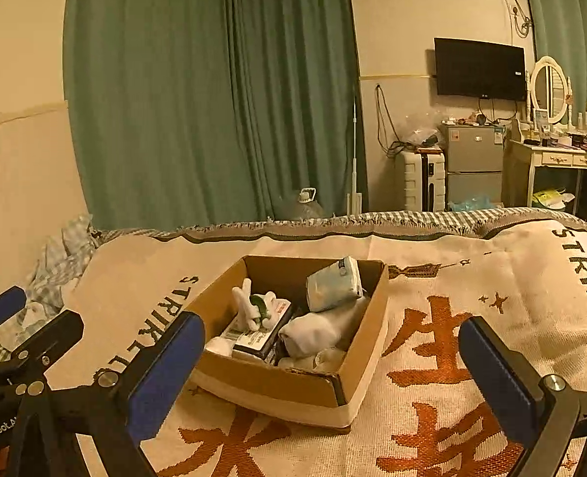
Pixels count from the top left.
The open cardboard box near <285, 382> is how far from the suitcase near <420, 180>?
6 feet
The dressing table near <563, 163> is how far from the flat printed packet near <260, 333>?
7 feet
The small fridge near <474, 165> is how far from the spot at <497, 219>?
4 feet
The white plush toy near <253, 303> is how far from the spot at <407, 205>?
5 feet
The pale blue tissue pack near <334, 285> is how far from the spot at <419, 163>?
5 feet
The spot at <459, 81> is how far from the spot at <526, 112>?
2 feet
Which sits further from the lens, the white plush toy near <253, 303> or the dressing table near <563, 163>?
the dressing table
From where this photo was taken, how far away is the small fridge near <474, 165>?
5 feet
